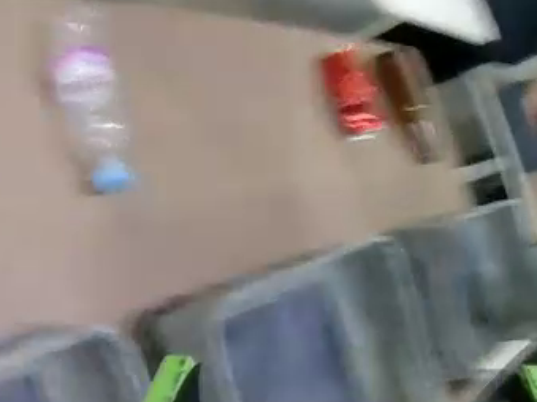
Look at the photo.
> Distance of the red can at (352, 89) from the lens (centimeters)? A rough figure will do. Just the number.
77
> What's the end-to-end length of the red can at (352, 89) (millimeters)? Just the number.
128
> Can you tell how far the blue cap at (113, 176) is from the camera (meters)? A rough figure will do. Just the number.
0.47
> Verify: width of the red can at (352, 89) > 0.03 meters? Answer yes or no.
yes
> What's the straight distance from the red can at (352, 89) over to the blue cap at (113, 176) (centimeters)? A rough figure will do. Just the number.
40
